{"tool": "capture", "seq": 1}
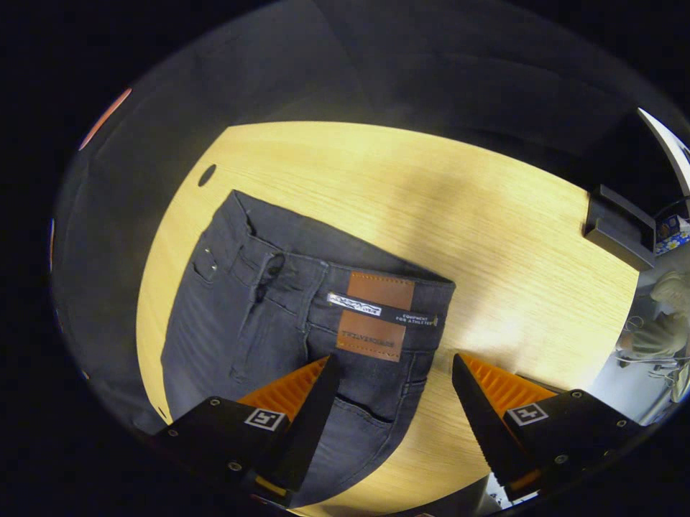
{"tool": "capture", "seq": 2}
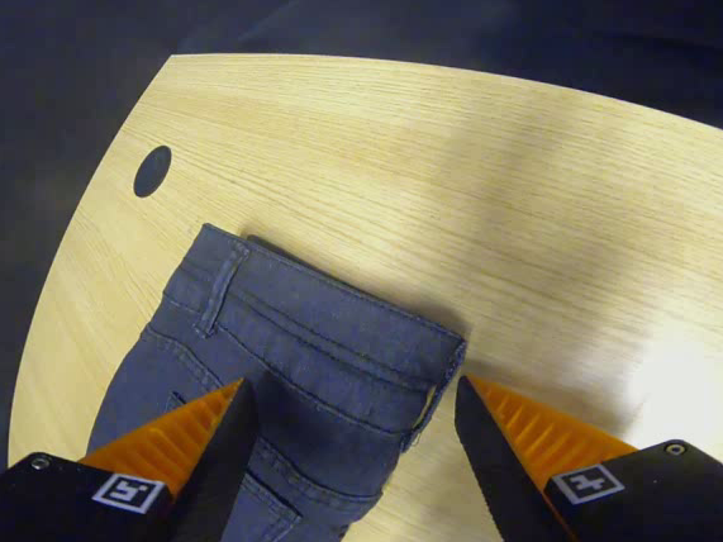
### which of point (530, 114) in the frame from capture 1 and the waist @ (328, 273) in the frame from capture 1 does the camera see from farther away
point (530, 114) in the frame from capture 1

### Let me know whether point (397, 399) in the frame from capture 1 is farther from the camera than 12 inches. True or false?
False.

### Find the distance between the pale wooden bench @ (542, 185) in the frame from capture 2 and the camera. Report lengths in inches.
6.9

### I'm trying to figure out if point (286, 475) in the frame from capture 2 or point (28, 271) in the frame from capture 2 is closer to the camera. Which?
point (286, 475) in the frame from capture 2

